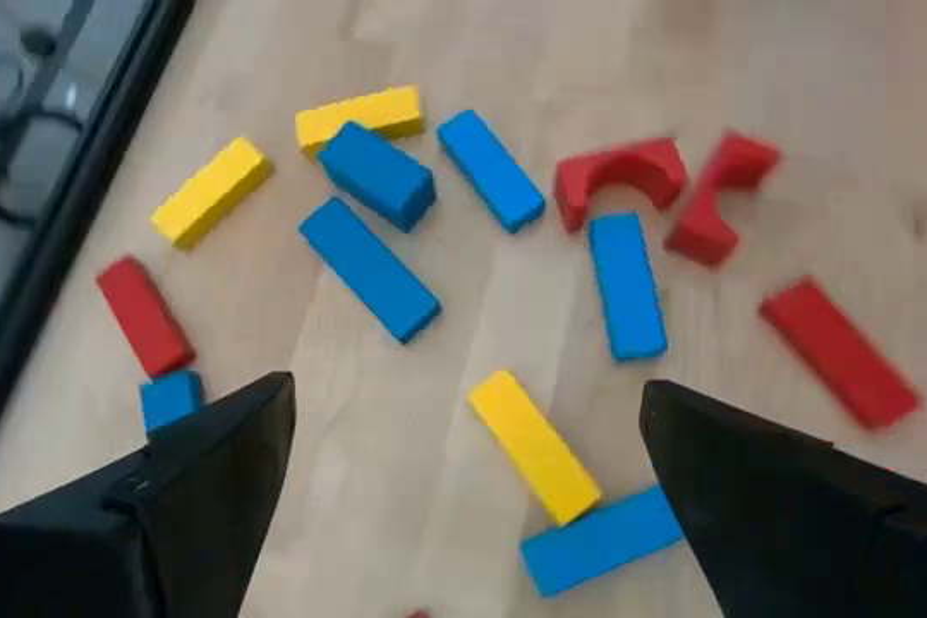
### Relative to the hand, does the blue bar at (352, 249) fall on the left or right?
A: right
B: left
B

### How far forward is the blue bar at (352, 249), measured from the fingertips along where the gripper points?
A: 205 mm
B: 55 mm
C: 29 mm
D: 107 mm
A

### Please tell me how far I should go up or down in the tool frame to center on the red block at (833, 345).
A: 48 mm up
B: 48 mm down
B

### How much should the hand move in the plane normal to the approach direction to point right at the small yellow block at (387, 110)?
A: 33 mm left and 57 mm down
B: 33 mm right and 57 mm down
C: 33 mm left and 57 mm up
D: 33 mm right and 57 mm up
C

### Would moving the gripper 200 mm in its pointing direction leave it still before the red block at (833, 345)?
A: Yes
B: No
B

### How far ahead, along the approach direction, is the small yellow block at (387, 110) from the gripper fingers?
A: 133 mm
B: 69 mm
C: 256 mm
C

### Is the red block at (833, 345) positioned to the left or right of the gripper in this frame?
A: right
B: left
A

